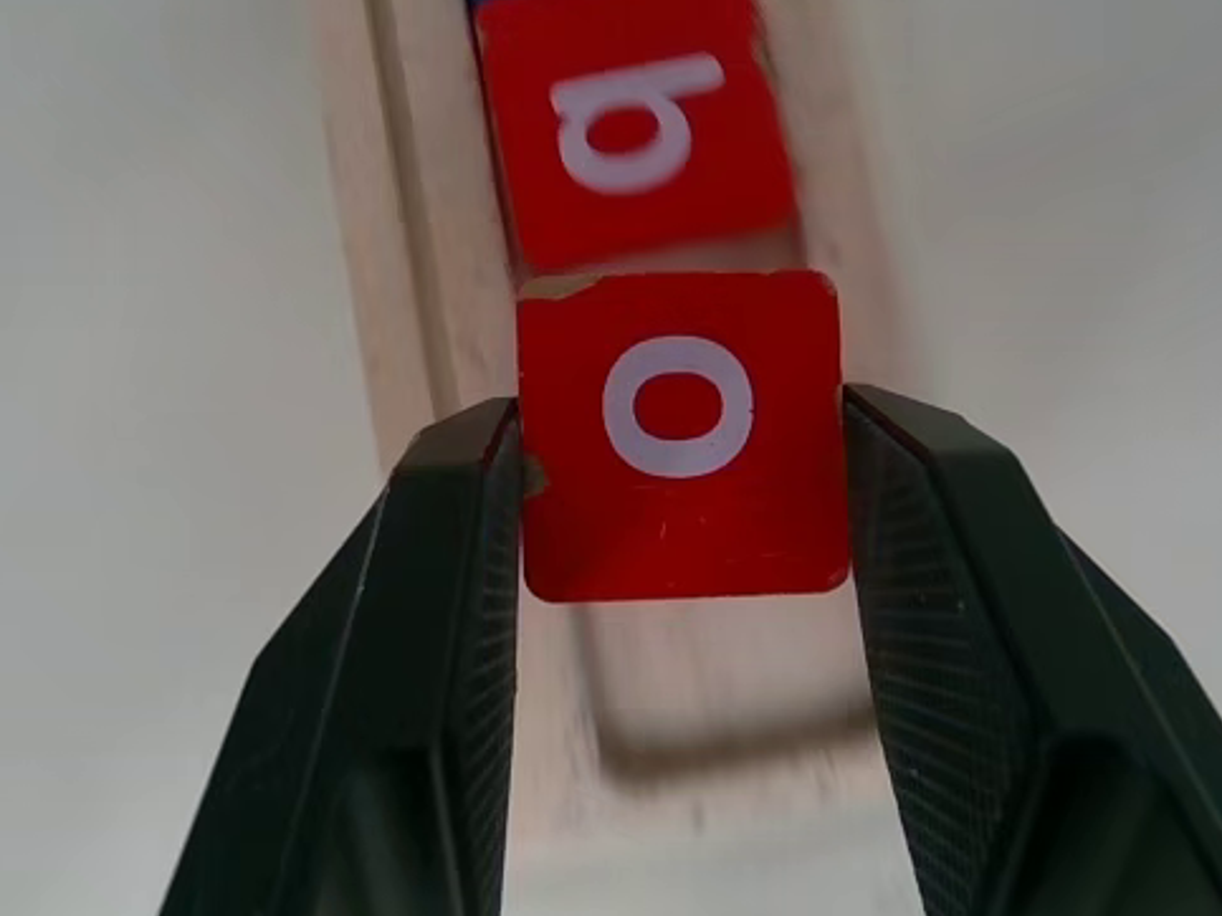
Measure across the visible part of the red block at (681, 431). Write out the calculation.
Real size ≈ 3.1 cm
Edges: (675, 273), (689, 596)
Size in pixels = √((689 − 675)² + (596 − 273)²) = 323 px
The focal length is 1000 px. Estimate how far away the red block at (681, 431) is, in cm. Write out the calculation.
Depth = focal length × real size / size in pixels = 1000 × 3.1 / 323 = 9.6 cm
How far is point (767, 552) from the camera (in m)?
0.10
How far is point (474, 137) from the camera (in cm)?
12.8
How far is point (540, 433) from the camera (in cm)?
9.7
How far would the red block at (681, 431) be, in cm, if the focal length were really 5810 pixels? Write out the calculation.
Depth = focal length × real size / size in pixels = 5810 × 3.1 / 323 = 55.8 cm
